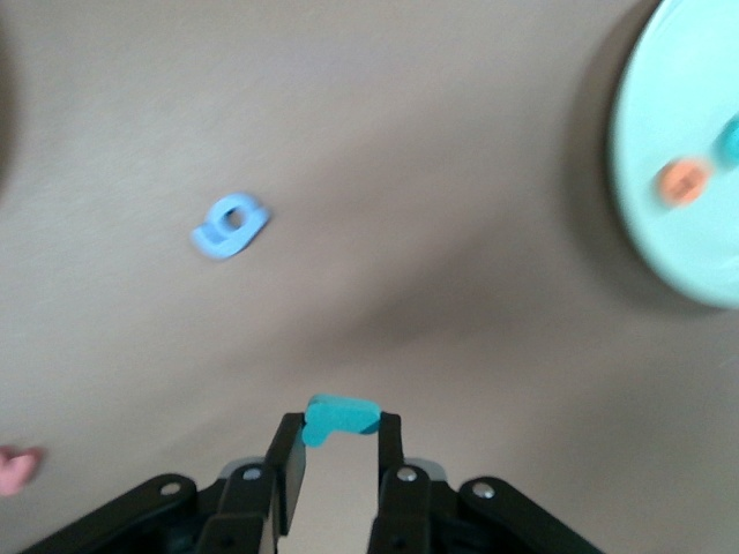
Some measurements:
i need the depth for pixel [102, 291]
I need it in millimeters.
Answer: 227 millimeters
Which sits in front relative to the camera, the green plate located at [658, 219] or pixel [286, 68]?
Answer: Pixel [286, 68]
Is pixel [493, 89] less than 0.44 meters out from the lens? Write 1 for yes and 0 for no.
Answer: 1
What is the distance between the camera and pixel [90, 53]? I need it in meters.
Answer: 0.204 meters
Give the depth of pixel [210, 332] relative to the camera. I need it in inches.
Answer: 9.5 inches
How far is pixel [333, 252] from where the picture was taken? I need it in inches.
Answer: 9.5 inches
